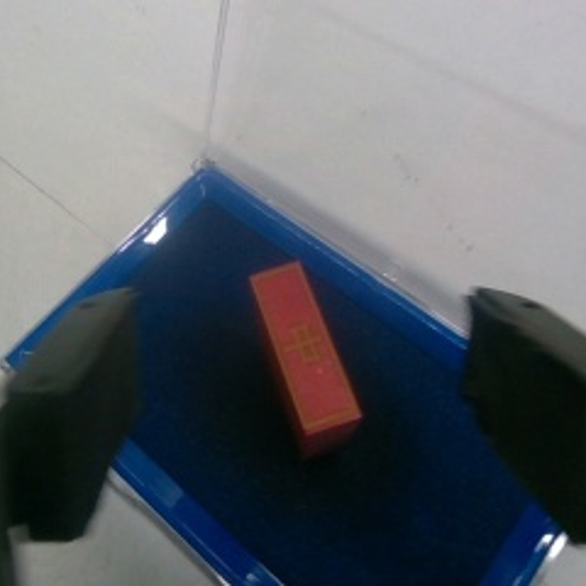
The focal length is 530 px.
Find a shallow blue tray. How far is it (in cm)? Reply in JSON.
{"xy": [406, 511], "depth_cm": 12.3}
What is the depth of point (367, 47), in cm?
20.4
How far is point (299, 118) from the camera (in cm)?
19.2
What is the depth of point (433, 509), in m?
0.123
